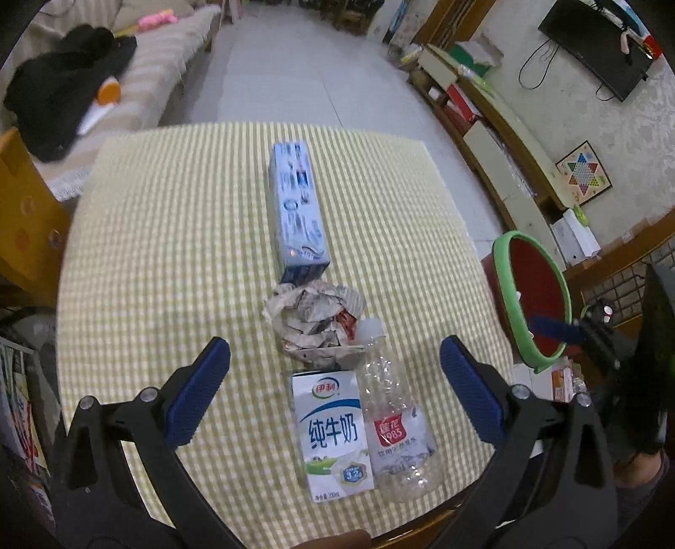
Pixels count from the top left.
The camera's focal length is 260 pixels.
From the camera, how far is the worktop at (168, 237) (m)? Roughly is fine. approximately 0.22 m
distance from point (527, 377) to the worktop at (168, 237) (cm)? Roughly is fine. approximately 131 cm
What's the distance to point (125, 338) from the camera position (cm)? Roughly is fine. approximately 17 cm
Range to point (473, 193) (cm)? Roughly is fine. approximately 123 cm
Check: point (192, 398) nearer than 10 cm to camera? yes
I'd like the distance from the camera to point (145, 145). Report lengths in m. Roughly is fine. approximately 0.26 m
